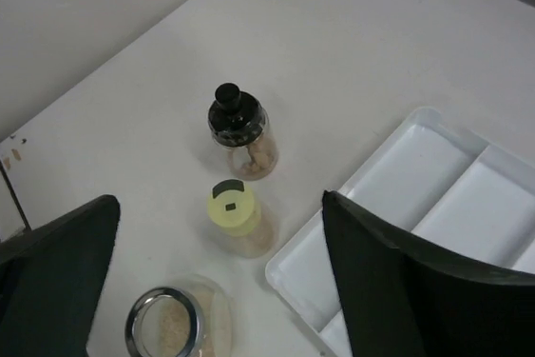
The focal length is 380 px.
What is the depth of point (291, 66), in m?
0.525
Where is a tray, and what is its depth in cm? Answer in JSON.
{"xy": [438, 182], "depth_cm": 40.7}
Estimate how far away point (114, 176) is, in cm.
51.7
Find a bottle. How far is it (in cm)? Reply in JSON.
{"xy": [238, 118], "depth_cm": 37.7}
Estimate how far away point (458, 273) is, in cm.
6.9
